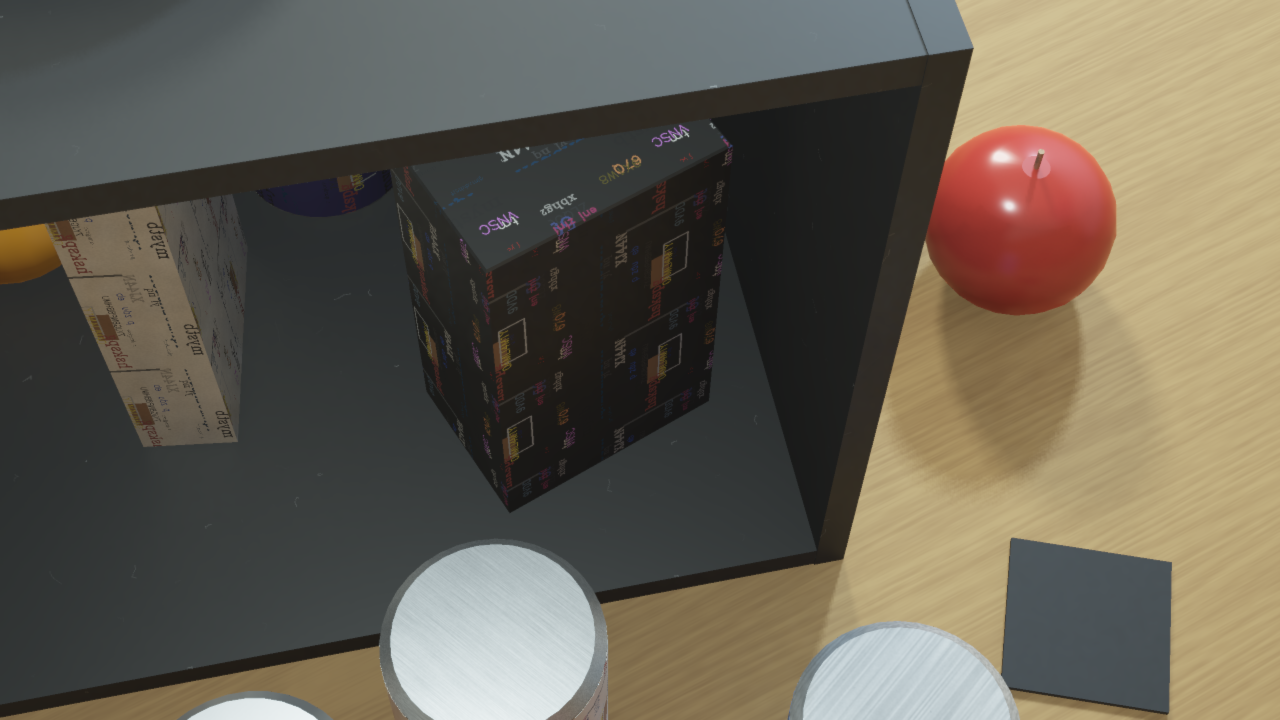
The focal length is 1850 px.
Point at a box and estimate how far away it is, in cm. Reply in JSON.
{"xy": [566, 294], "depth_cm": 62.4}
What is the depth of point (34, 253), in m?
0.74
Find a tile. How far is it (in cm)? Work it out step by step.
Pixel: (1088, 626)
Endpoints: (1005, 613), (1170, 638)
Apparent size = √((1170 - 1005)² + (638 - 613)²) = 167 px
Real size ≈ 6.4 cm
Depth = focal length × real size / apparent size = 1850 × 6.4 / 167 = 70.9 cm
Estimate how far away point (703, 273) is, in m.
0.67
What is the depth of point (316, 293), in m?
0.78
